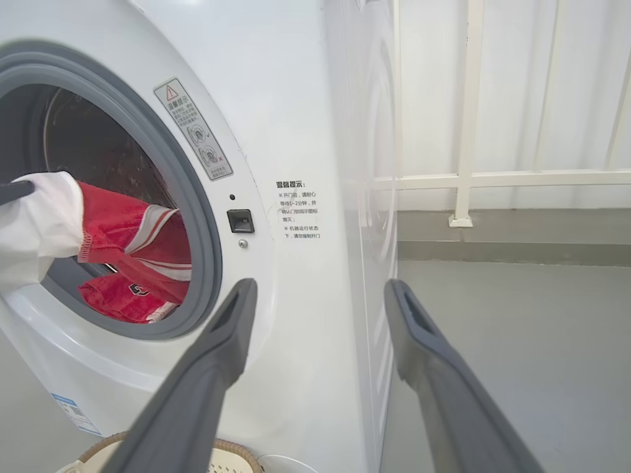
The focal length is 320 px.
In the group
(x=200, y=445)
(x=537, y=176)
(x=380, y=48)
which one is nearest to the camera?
(x=200, y=445)

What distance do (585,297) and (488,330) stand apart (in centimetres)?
27.9

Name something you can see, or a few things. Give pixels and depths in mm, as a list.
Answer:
- white railing (462, 177): 960 mm

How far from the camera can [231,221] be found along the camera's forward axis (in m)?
0.287

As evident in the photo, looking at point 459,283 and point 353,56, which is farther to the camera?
point 459,283

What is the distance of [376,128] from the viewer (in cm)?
35.4

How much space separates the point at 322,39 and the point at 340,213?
0.371 ft

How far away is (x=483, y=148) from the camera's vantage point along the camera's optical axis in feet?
3.037

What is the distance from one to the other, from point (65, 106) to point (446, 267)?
3.177 feet

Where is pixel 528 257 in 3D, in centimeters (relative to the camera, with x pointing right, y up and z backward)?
(61.3, -6.0, -92.5)

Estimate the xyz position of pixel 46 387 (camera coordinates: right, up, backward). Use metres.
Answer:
(-0.478, -0.269, -0.546)

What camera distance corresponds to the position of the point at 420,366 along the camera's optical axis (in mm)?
71

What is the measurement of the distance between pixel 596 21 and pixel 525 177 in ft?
1.298

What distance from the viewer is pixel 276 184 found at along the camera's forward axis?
24.0cm

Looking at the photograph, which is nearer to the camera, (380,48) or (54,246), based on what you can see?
(54,246)

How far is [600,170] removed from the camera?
869 mm

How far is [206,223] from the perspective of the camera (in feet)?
0.983

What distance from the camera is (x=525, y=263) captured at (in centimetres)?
93.6
